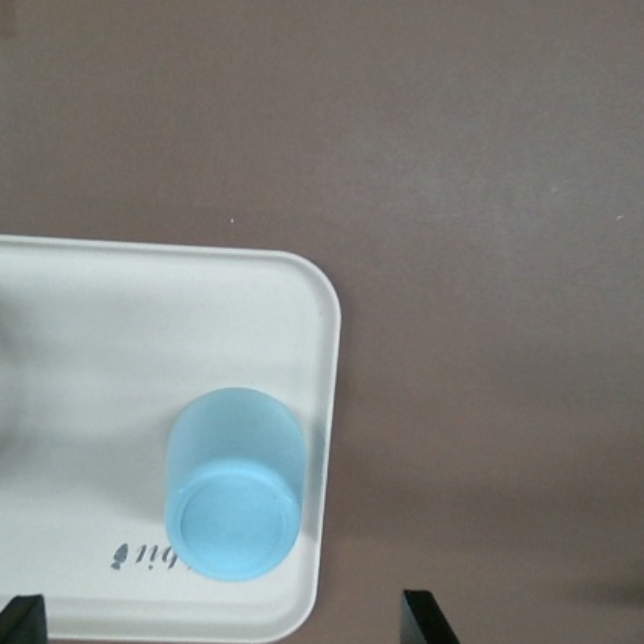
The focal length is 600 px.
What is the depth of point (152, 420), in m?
0.318
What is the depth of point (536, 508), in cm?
33.9
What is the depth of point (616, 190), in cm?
30.2
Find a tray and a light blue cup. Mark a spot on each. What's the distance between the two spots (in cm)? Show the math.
Tray: at (79, 343), depth ≈ 30.8 cm
Light blue cup: at (237, 451), depth ≈ 25.1 cm
Offset in the image plane ≈ 9.7 cm
Depth offset = 30.8 - 25.1 = 5.7 cm
Total distance = sqrt(offset in the image plane^2 + depth offset^2) = sqrt(9.7^2 + 5.7^2) = 11.3 cm
